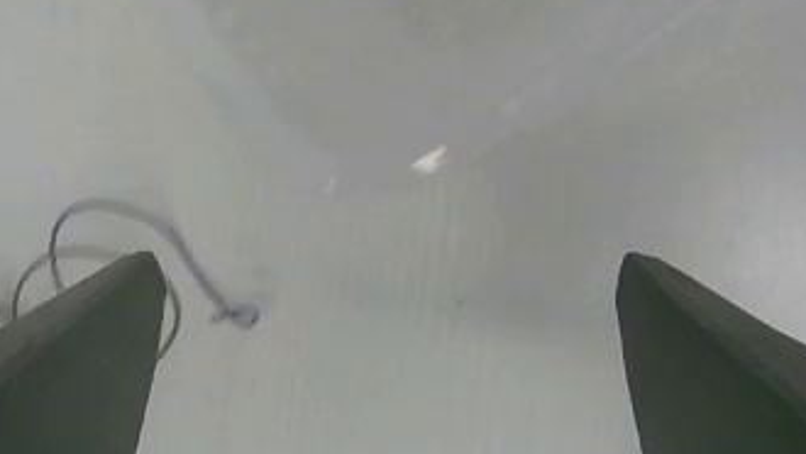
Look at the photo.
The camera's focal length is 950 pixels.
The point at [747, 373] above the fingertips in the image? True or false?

false

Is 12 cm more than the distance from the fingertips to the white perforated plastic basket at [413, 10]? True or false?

false

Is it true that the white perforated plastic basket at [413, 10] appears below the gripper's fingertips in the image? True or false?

false

